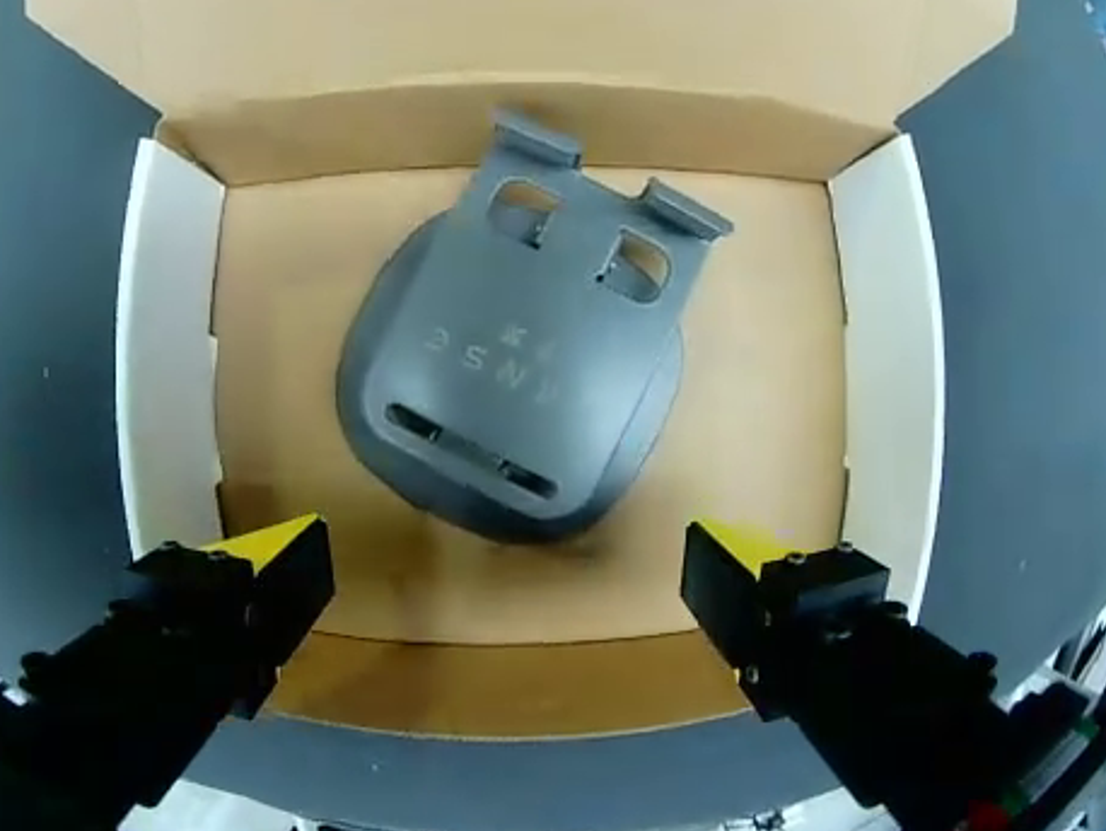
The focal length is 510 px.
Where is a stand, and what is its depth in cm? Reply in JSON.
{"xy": [505, 368], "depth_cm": 10.7}
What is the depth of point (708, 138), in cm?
11.5
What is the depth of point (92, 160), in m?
0.135
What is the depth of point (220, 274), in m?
0.129
